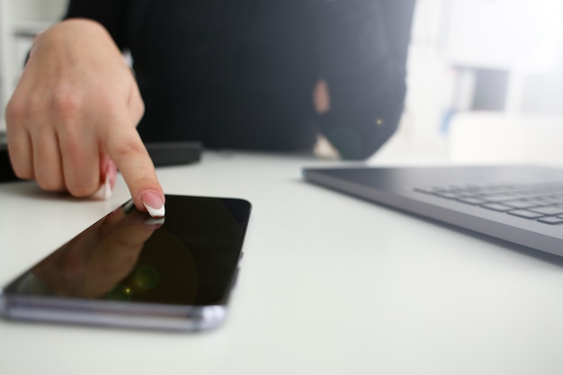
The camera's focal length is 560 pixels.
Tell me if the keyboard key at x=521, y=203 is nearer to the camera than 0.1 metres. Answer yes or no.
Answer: no
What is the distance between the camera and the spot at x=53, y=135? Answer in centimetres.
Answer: about 26.9 centimetres
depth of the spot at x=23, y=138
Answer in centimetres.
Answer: about 27.3 centimetres
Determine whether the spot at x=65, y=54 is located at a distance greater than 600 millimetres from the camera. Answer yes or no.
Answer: no
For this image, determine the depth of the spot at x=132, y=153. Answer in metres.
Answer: about 0.247 metres
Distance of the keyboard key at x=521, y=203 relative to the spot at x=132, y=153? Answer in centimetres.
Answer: about 18.1 centimetres
